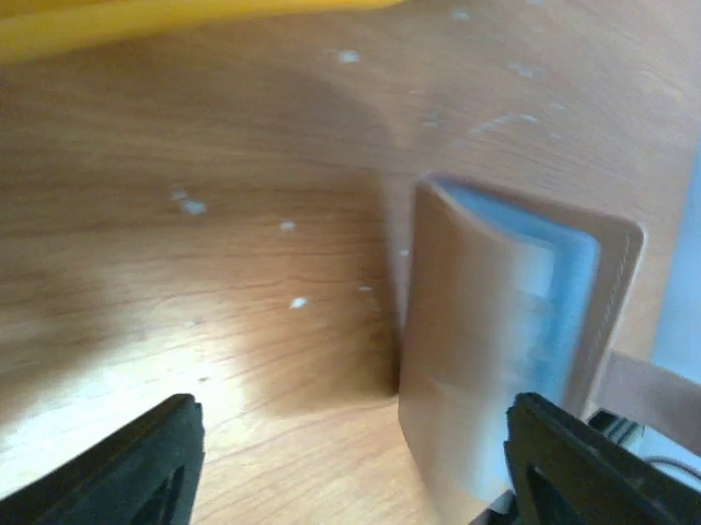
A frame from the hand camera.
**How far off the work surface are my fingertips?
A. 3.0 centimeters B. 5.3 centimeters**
B

